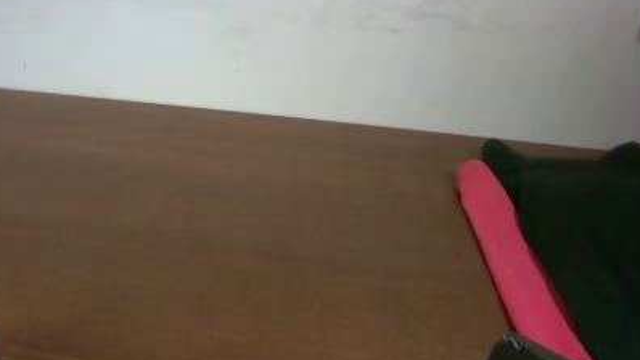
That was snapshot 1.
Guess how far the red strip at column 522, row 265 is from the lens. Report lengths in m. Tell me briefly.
0.427 meters from the camera.
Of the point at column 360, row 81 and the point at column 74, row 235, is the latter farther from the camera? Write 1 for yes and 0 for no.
0
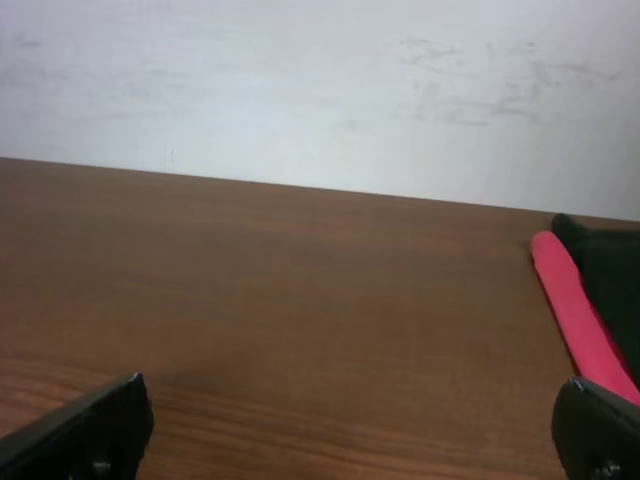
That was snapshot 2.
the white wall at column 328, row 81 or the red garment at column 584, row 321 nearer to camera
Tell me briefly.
The closer one is the red garment.
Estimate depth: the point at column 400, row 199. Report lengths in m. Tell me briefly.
Somewhere near 0.618 meters.
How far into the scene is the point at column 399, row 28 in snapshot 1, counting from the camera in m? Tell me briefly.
Somewhere near 0.587 meters.
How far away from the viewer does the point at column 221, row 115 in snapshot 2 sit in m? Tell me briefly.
The depth is 0.615 meters.
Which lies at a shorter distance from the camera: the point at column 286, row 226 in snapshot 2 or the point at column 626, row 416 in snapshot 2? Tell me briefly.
The point at column 626, row 416 in snapshot 2, I think.
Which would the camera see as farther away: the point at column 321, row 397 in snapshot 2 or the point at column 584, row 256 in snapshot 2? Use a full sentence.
The more distant is the point at column 584, row 256 in snapshot 2.
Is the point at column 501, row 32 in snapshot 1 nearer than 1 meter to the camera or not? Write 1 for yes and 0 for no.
1
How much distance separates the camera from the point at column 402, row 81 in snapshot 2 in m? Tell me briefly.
Roughly 0.551 meters.
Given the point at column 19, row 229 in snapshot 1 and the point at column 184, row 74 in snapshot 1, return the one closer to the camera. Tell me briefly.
The point at column 19, row 229 in snapshot 1, I think.
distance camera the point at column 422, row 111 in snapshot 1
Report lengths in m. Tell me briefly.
0.636 meters, roughly.
